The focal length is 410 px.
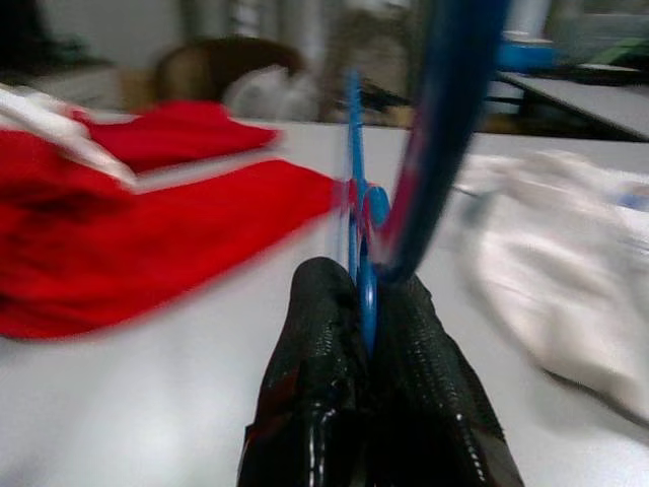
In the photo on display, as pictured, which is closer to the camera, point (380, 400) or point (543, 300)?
point (380, 400)

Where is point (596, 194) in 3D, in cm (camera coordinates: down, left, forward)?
(-3.6, -22.5, 33.9)

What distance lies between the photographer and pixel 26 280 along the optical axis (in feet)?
0.77

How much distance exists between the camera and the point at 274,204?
359 mm

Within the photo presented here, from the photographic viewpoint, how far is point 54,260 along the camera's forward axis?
251 mm

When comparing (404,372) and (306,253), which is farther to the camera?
(306,253)

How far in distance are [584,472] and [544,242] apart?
6.87 inches

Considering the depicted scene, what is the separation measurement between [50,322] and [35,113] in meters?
0.16

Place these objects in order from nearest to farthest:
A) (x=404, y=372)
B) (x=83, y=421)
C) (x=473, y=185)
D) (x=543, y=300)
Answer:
1. (x=404, y=372)
2. (x=83, y=421)
3. (x=543, y=300)
4. (x=473, y=185)

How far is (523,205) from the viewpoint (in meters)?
0.35

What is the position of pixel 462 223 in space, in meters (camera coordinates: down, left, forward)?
(-0.013, -0.132, 0.391)

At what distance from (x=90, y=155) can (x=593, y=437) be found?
0.38 meters

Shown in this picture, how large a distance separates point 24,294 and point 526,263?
0.33 m

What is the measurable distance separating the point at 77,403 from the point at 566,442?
9.38 inches

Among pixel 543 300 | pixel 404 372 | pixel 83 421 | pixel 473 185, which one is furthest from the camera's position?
pixel 473 185

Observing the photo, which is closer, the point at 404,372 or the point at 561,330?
the point at 404,372

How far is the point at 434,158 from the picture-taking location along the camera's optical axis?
0.161 feet

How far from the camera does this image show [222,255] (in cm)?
30.7

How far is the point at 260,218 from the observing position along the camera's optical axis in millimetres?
343

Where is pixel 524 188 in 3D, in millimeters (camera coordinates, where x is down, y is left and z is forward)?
(-43, -174, 356)

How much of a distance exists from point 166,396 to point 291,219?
0.588ft

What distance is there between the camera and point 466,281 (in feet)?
1.01

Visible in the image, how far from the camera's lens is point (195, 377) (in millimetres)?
220
